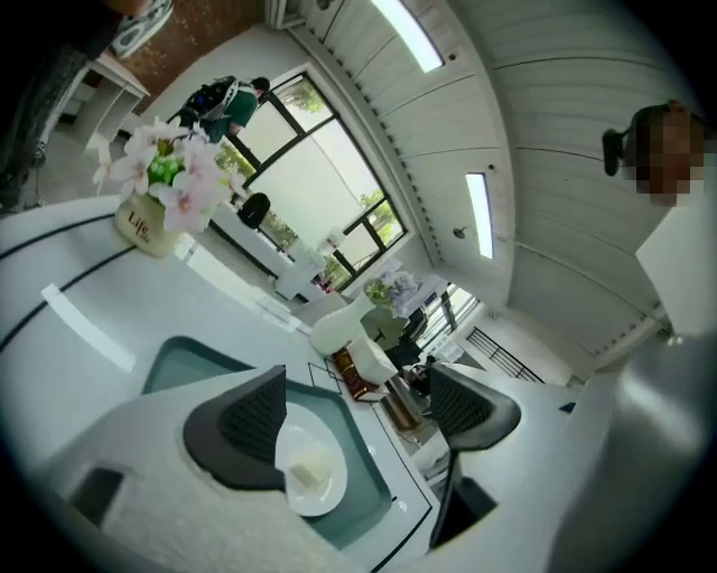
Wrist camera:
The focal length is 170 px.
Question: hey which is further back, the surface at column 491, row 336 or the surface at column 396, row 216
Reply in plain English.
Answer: The surface at column 491, row 336 is further.

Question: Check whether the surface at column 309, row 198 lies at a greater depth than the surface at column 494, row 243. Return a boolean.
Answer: true

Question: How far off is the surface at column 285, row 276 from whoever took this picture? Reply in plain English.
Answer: The surface at column 285, row 276 sits about 2.40 meters away.

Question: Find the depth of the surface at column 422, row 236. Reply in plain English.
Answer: Close to 3.42 meters.

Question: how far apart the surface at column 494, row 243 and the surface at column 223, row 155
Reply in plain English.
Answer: The distance is about 4.23 meters.

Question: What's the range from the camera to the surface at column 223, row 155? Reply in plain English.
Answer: The depth is 1.68 meters.

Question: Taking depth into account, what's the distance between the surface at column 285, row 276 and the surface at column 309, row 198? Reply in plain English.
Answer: The distance is about 1.35 meters.

